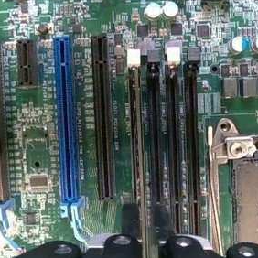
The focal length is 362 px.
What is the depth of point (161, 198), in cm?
20.0
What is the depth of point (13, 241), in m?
0.206
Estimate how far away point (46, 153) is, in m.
0.203
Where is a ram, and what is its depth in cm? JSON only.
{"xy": [137, 136], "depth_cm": 20.0}
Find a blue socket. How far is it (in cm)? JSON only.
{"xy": [64, 119], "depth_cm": 19.6}
